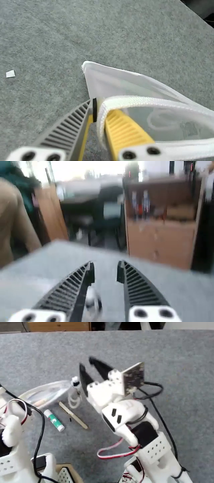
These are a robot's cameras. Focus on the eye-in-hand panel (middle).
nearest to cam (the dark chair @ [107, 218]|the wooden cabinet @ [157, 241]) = wooden cabinet
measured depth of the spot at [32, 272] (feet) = 2
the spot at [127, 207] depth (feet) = 4
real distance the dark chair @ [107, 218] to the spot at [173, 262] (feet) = 3
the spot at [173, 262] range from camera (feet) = 4
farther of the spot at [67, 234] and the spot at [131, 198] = spot at [67, 234]
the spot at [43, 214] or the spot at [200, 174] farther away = spot at [43, 214]
